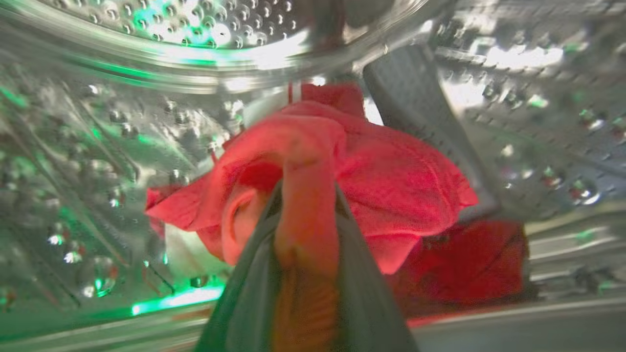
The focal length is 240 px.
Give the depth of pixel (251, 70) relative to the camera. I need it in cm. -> Approx. 28.9 centimeters
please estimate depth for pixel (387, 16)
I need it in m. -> Approx. 0.274 meters
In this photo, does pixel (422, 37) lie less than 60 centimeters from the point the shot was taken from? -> Yes
